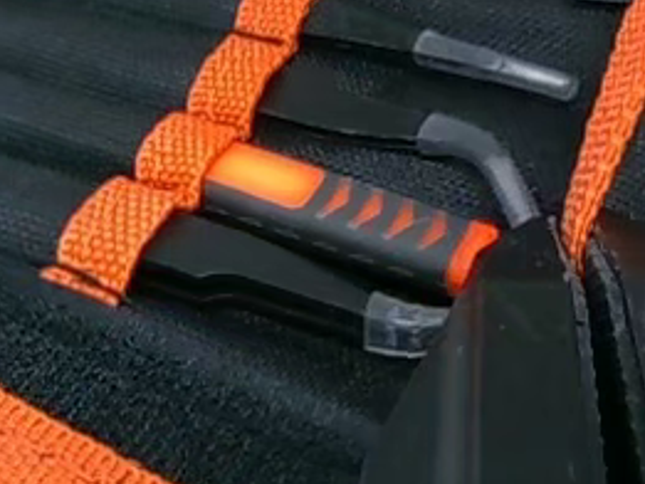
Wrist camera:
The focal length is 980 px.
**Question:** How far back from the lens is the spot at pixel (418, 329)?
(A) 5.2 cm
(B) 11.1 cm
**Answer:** B

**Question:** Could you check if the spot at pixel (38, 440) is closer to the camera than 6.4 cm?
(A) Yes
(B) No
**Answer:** B

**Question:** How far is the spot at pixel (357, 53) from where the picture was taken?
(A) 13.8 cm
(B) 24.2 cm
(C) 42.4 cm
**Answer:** A

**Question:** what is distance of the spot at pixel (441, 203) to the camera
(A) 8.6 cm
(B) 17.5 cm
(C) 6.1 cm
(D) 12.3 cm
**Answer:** D

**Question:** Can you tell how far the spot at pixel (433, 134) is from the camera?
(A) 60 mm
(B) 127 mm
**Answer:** B

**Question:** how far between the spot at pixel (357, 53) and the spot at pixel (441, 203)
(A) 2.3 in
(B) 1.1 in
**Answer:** B

